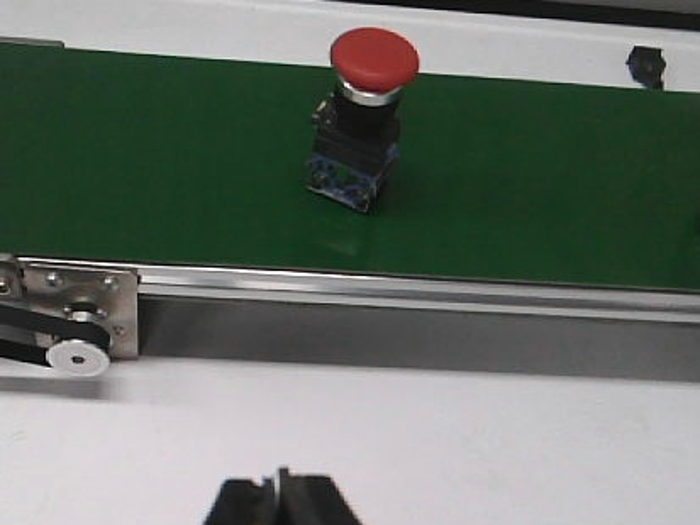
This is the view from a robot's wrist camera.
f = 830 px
The red button at pixel (x=375, y=58) is approximately 4 cm in width.
